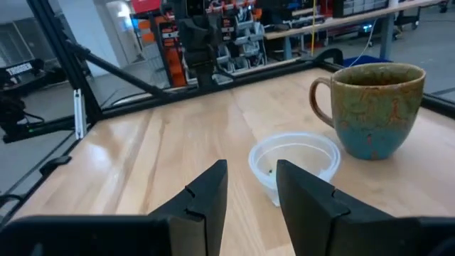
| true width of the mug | 14 centimetres |
